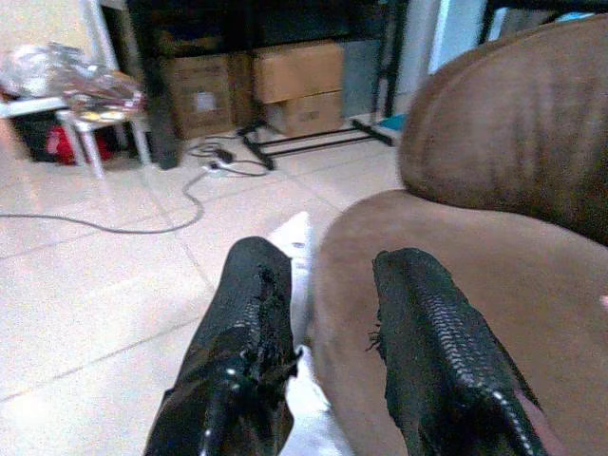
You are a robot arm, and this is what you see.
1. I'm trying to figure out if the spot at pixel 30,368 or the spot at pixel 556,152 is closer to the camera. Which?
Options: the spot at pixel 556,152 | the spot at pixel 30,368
the spot at pixel 556,152
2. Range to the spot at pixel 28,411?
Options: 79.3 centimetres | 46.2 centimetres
79.3 centimetres
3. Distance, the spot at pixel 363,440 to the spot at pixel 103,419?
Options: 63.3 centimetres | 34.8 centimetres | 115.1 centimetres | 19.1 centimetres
63.3 centimetres
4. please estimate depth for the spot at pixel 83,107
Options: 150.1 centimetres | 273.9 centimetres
150.1 centimetres
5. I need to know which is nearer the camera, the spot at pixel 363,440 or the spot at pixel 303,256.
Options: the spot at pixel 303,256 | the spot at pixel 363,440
the spot at pixel 363,440
